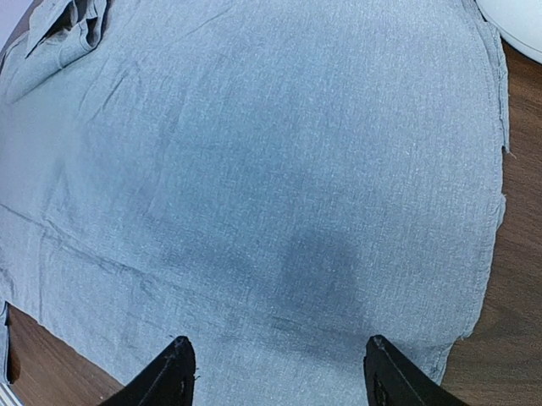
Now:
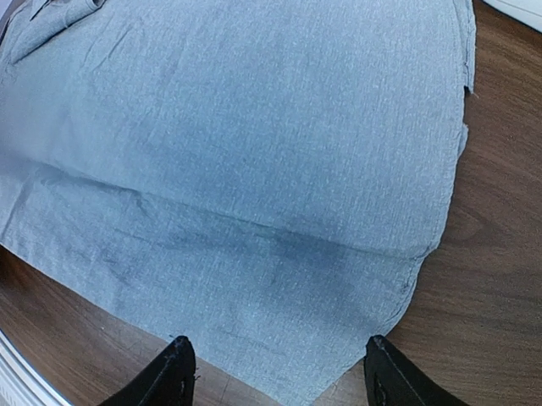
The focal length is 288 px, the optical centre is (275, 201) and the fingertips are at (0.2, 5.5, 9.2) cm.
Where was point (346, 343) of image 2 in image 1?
out of view
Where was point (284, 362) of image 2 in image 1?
out of view
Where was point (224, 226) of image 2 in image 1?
[237, 315]
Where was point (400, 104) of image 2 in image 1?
[434, 175]
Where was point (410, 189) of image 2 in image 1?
[443, 273]
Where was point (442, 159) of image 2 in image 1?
[479, 238]
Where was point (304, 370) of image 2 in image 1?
out of view
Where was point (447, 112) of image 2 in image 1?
[485, 182]
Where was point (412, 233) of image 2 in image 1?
[444, 323]
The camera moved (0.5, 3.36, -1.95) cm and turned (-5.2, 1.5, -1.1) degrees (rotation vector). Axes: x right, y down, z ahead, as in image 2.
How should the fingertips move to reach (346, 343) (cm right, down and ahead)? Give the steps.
Match in image 1: out of view, so can't triangulate
Depth ≈ 15.0 cm
Right of the camera ≈ 4.2 cm
Down from the camera ≈ 8.3 cm
Offset = (right, down, depth) − fingertips = (4.2, 8.3, 15.0) − (0.2, 5.5, 9.2) = (4.0, 2.8, 5.8) cm
Would the fingertips close on that exact spot? no
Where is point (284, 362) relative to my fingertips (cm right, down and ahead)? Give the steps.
Match in image 1: out of view, so can't triangulate
Depth ≈ 15.7 cm
Right of the camera ≈ 0.6 cm
Down from the camera ≈ 9.8 cm
Offset = (right, down, depth) − fingertips = (0.6, 9.8, 15.7) − (0.2, 5.5, 9.2) = (0.4, 4.3, 6.5) cm
Would the fingertips close on that exact spot? no
